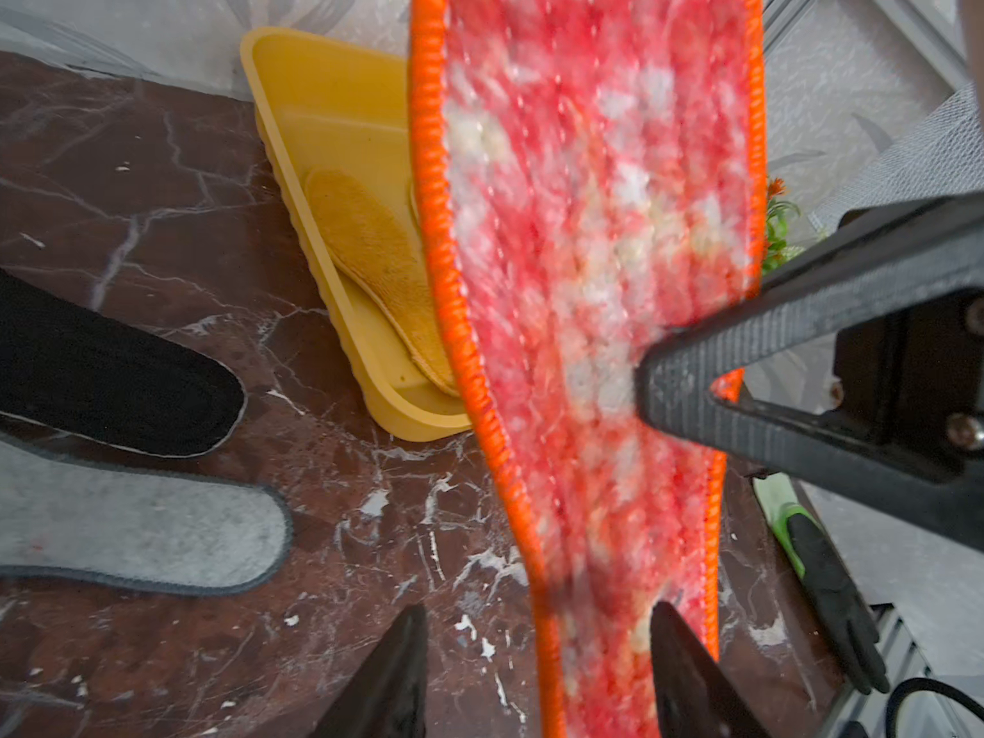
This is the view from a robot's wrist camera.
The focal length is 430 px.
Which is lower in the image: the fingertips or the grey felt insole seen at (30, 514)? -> The fingertips.
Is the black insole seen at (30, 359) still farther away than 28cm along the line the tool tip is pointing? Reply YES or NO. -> NO.
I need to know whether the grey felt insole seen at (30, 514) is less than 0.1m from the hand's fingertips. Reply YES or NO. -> NO.
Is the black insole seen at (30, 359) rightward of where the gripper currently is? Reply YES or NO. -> NO.
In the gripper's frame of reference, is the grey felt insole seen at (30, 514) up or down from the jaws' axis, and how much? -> 6.2cm down.
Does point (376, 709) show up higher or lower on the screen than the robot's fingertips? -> Lower.
